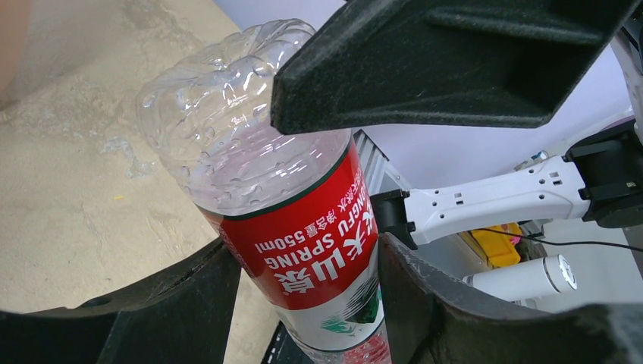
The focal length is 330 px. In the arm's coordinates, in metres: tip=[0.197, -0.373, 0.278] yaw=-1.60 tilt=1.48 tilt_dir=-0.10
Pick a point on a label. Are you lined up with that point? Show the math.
Label: at (302, 244)
Where the gripper would land if lowered vertically: (310, 238)
Gap right in the image ≈ -0.026 m
Gap up in the image ≈ -0.023 m
Image right, in the arm's axes = (cos(yaw), sin(yaw)) = (cos(-1.60), sin(-1.60)) = (-0.029, -1.000)
Image up, in the arm's axes = (-sin(yaw), cos(yaw)) = (1.000, -0.029)
Move = gap right × image right + gap up × image up = -0.026 × (-0.029, -1.000) + (-0.023) × (1.000, -0.029) = (-0.022, 0.027) m
Target = tip + move = (0.197, -0.373) + (-0.022, 0.027) = (0.175, -0.346) m
Distance to move = √((-0.022)² + 0.027²) = 0.035 m
Lined up (within 0.02 m)? 0.035 ≥ 0.02, so no
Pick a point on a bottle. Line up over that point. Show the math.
Bottle: at (273, 185)
Where the gripper would land if lowered vertically: (310, 238)
Gap right in the image ≈ -0.045 m
Gap up in the image ≈ -0.014 m (measured parallel to the ground, though from here the point appears above the landing spot)
Image right, in the arm's axes = (cos(yaw), sin(yaw)) = (cos(-1.60), sin(-1.60)) = (-0.029, -1.000)
Image up, in the arm's axes = (-sin(yaw), cos(yaw)) = (1.000, -0.029)
Move = gap right × image right + gap up × image up = -0.045 × (-0.029, -1.000) + (-0.014) × (1.000, -0.029) = (-0.013, 0.045) m
Target = tip + move = (0.197, -0.373) + (-0.013, 0.045) = (0.184, -0.328) m
Distance to move = √((-0.013)² + 0.045²) = 0.047 m
Lined up to begin with (within 0.02 m)? 0.047 ≥ 0.02, so no
